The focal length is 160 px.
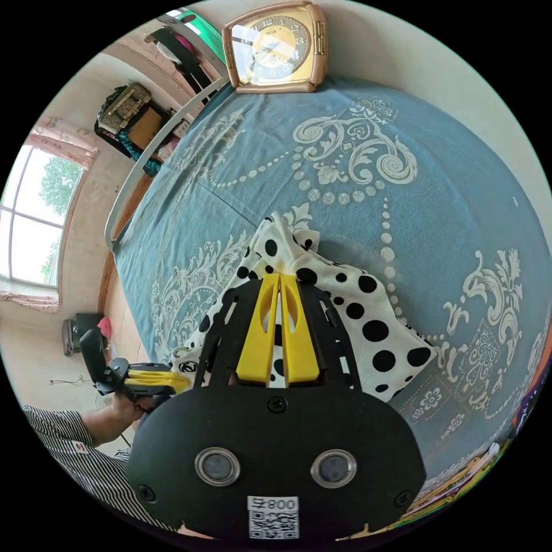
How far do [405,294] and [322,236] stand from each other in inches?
5.82

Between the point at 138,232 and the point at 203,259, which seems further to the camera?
the point at 138,232

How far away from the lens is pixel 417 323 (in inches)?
6.74

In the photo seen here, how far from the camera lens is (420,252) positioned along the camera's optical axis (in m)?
0.177

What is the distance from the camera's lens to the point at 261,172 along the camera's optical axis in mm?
285

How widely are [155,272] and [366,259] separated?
496 mm

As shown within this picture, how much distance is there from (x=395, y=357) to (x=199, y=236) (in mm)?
404

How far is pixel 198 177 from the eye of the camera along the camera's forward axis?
1.163 feet

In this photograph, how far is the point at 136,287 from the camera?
1.344 ft

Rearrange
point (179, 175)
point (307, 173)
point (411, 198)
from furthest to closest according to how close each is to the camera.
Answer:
point (179, 175) > point (307, 173) > point (411, 198)

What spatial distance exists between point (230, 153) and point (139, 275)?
18.05 inches

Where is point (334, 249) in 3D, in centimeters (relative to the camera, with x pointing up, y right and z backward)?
(4.6, 8.0, -22.4)

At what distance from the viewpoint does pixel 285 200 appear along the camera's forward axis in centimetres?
26.0

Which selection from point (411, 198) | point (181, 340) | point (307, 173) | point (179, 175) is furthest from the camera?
point (179, 175)

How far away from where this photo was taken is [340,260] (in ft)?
0.719

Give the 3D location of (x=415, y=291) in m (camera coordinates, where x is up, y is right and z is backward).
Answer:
(-0.014, 0.191, -0.177)

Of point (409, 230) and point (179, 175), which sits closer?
point (409, 230)

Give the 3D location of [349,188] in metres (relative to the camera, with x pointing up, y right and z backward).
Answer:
(0.148, 0.113, -0.222)

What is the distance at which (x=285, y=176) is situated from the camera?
0.265 m

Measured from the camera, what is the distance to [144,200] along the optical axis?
1.562ft

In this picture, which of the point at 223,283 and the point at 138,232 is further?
the point at 138,232

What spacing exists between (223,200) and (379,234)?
0.998 feet

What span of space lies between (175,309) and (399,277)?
0.435 m
